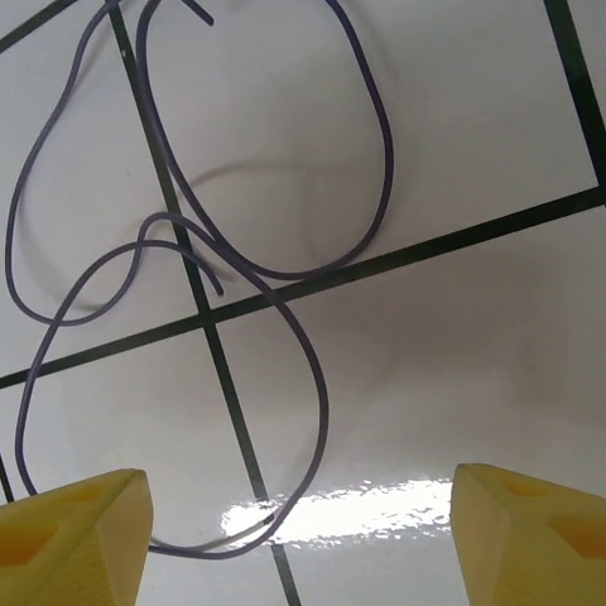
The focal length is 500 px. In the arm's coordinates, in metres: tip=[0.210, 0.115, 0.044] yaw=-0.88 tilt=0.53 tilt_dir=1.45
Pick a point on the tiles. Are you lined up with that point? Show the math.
Tiles: at (491, 126)
Spot straight below the gripper: (352, 431)
Gap right in the image ~ 0.032 m
Gap up in the image ~ 0.072 m
Image right, in the arm's axes = (cos(yaw), sin(yaw)) = (cos(-0.88), sin(-0.88)) = (0.637, -0.771)
Image up, in the arm's axes = (-sin(yaw), cos(yaw)) = (0.771, 0.637)
Move = gap right * image right + gap up * image up = 0.032 * (0.637, -0.771) + 0.072 * (0.771, 0.637) = (0.076, 0.021) m
New position = tip + move = (0.210, 0.115) + (0.076, 0.021) = (0.286, 0.136) m
Length of the move = sqrt(0.076**2 + 0.021**2) = 0.079 m
Lined up (within 0.02 m)? 0.079 >= 0.02, so no
